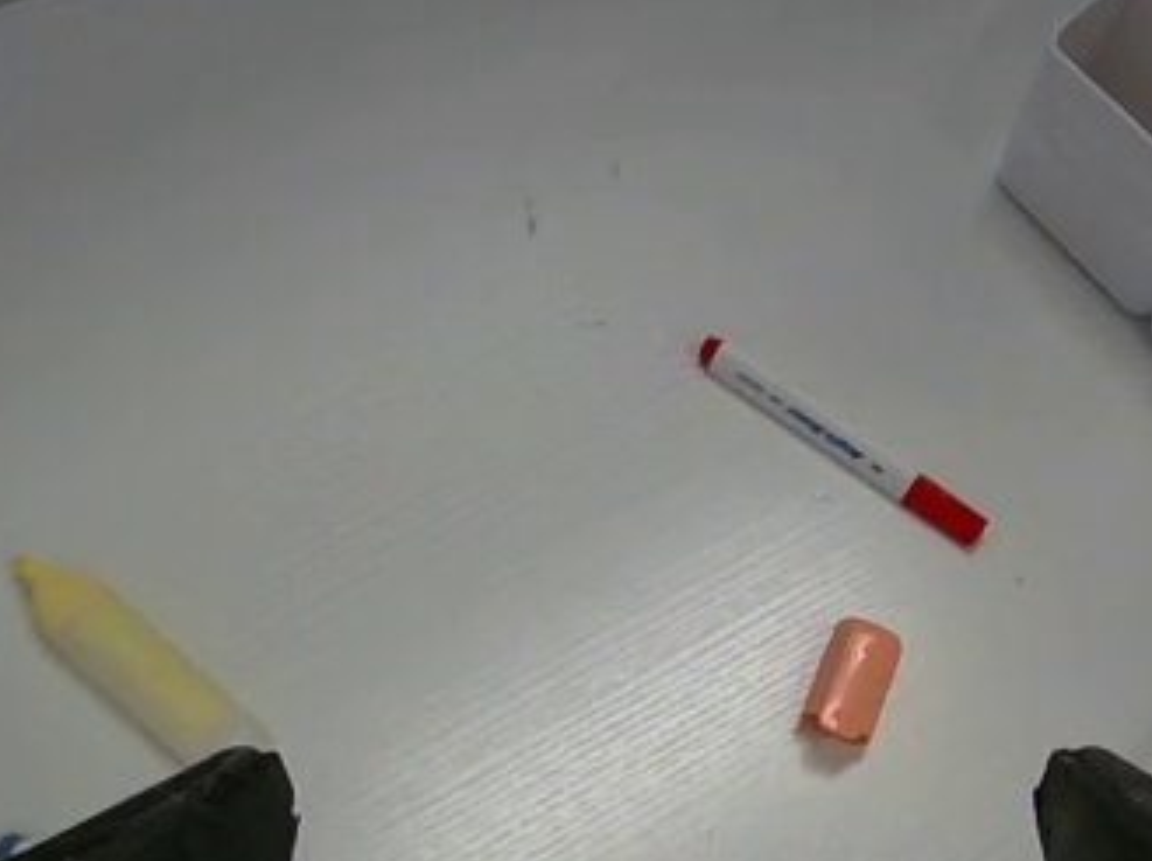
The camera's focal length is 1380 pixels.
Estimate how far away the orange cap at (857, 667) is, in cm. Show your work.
Physical span: about 4.0 cm
Opposite edges: (832, 737), (873, 625)
Span in pixels = sqrt((873 - 832)^2 + (737 - 625)^2) = 119 px
Distance from the camera = focal length * physical span / span in pixels = 1380 * 4.0 / 119 = 46.4 cm
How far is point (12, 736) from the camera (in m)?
0.406
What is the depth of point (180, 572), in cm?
43.7
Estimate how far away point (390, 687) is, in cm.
43.1
